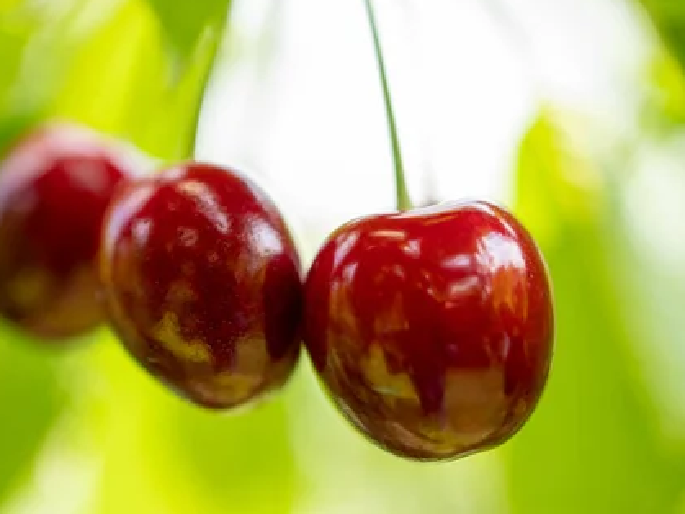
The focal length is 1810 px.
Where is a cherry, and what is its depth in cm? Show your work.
Pixel: (432, 326)
Edge pixels: (396, 215), (471, 450)
Apparent size = √((471 - 396)² + (450 - 215)²) = 247 px
Physical size ≈ 2.3 cm
Distance = focal length × physical size / apparent size = 1810 × 2.3 / 247 = 16.9 cm
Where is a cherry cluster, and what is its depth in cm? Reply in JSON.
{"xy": [247, 292], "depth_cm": 17.2}
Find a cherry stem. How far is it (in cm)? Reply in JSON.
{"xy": [380, 63], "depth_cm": 18.9}
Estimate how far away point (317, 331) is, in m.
0.170
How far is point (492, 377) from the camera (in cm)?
16.4
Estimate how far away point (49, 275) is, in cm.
21.7
